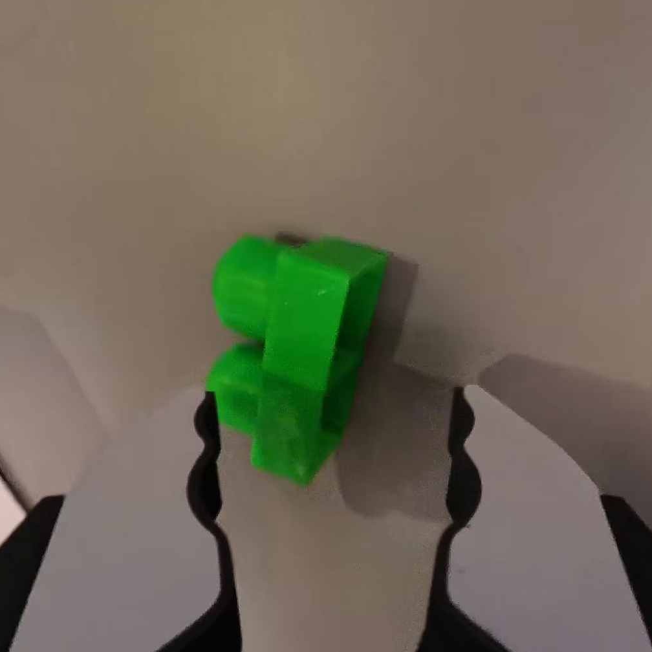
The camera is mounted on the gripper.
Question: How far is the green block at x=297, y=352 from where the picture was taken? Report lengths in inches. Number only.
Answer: 5.2

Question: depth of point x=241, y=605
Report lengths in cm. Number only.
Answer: 21.6

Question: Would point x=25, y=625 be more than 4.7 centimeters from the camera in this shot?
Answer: Yes

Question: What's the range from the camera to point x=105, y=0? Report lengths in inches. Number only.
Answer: 6.0

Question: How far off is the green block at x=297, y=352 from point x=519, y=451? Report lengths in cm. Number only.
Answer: 6.0

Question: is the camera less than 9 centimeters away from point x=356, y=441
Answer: No

